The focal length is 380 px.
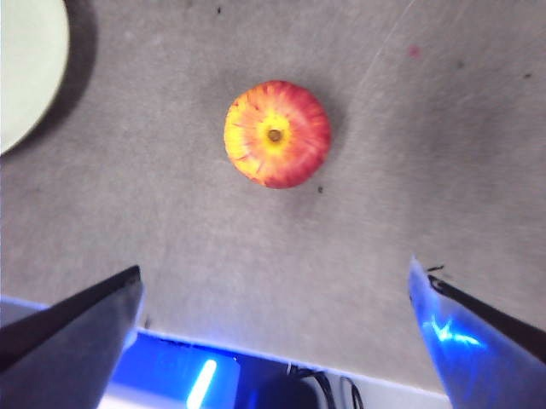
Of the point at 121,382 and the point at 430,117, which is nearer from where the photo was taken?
the point at 121,382

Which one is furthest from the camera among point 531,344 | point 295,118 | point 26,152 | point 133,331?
point 26,152

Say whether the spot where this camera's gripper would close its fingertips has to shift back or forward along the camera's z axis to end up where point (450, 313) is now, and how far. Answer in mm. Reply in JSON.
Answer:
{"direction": "back", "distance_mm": 28}

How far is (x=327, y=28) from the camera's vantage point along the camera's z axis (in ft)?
1.02

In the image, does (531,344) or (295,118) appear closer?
(531,344)

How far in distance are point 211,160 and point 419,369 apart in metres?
0.22

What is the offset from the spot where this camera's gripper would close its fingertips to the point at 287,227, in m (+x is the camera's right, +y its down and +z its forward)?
(0.006, -0.007, 0.163)

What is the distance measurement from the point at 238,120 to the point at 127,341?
0.16m

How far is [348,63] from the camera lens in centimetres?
30.8

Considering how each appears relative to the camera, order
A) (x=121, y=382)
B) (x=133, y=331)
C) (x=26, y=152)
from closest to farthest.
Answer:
(x=133, y=331)
(x=121, y=382)
(x=26, y=152)

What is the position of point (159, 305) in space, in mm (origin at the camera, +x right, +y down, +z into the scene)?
(-90, 77, 291)

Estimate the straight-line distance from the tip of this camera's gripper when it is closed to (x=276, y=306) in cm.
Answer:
16.5

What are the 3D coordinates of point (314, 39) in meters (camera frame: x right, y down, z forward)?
(0.028, -0.132, 0.310)

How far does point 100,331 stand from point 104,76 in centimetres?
26.5

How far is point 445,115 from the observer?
303 millimetres

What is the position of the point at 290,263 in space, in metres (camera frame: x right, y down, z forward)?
(0.008, 0.046, 0.294)

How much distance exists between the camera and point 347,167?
0.30m

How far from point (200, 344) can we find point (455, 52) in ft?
0.99

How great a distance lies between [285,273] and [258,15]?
20.8 centimetres

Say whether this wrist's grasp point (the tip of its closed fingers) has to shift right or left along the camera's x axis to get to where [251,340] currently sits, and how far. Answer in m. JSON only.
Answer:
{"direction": "left", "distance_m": 0.021}

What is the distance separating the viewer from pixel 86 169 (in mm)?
300

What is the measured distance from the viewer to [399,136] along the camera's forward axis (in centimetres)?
30.2

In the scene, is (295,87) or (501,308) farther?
(501,308)

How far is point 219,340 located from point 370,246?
134 millimetres

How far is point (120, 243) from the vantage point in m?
0.29

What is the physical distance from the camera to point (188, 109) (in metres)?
0.30

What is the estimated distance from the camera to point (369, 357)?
0.941ft
